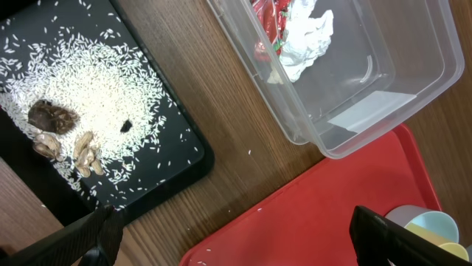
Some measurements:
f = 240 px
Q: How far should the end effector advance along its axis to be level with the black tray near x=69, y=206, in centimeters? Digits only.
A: 15.3
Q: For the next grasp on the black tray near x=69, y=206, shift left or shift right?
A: left
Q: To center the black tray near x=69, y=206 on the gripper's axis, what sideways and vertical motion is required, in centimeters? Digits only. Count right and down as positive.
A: -20.7, 13.8
